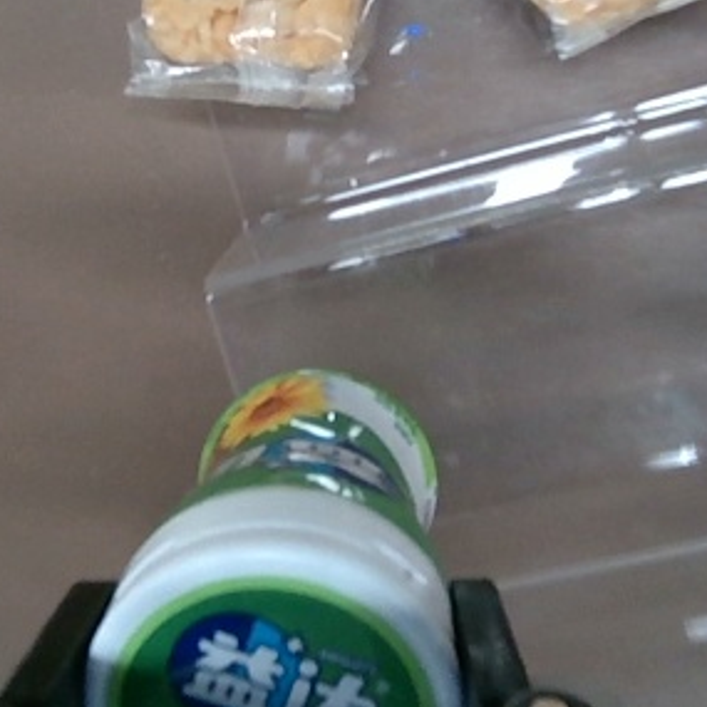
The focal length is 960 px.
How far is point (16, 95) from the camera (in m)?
0.33
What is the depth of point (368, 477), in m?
0.16
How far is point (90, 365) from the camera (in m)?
0.35
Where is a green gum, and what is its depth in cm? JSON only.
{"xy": [284, 688], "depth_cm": 12.9}
